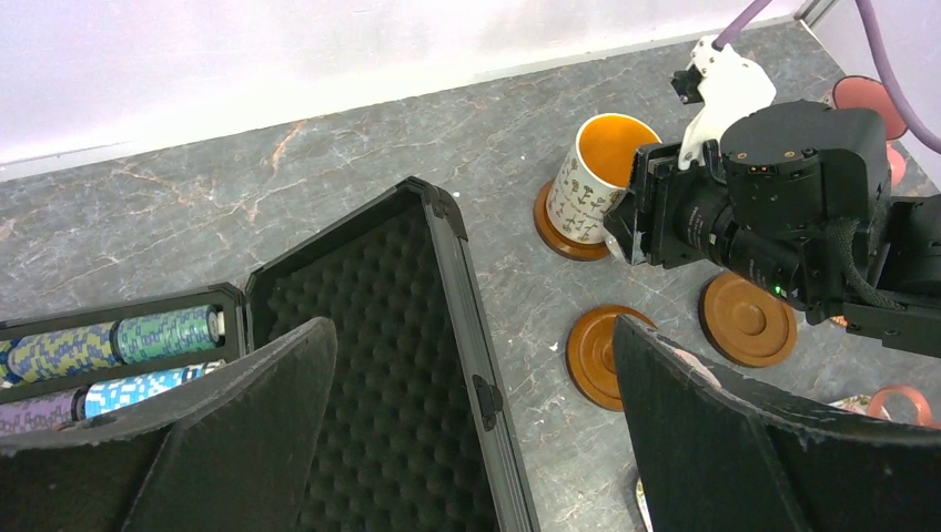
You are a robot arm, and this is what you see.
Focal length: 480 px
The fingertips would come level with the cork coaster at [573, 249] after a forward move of 270mm.
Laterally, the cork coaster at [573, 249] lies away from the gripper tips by 108mm right.
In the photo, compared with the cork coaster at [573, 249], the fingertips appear lower.
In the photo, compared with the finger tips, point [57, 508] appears lower.
